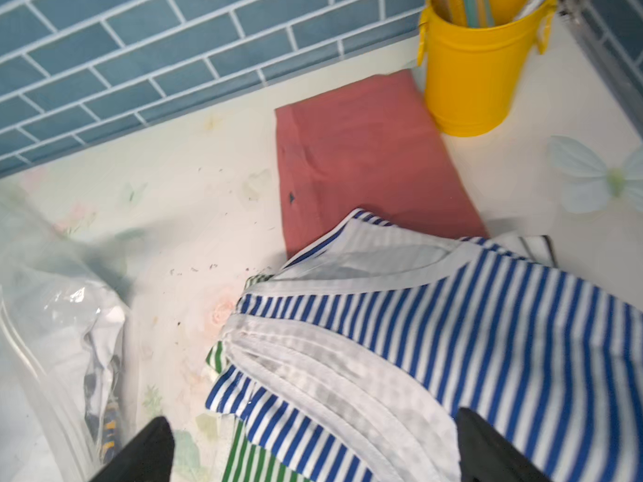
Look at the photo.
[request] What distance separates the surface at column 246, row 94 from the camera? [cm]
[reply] 49.2
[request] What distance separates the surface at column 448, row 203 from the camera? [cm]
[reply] 31.0
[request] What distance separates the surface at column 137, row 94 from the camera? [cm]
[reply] 49.1
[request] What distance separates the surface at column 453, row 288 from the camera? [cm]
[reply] 23.0
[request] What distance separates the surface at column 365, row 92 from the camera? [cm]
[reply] 38.2
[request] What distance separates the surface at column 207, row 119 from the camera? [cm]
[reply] 48.0
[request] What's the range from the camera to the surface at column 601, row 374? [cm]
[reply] 18.7
